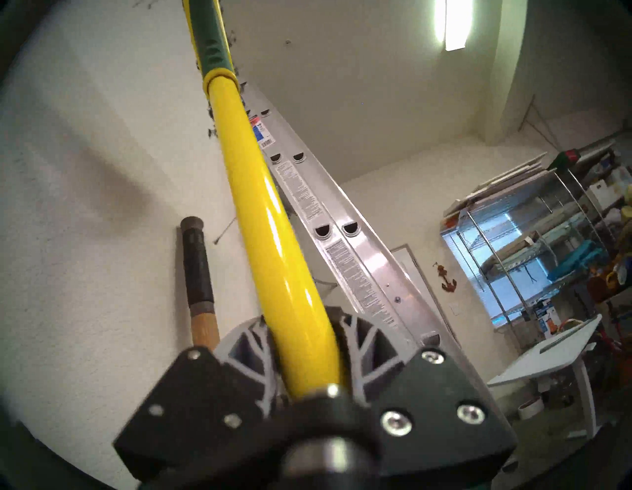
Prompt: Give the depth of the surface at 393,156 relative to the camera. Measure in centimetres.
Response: Its depth is about 314.2 cm.

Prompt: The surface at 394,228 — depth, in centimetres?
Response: Around 284.7 cm.

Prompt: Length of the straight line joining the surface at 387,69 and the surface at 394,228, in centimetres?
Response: Around 168.2 cm, point to point.

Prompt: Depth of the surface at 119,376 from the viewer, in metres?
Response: Estimated at 0.205 m.

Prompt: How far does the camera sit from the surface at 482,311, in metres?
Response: 2.239 m.

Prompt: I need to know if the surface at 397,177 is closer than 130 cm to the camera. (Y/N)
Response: N

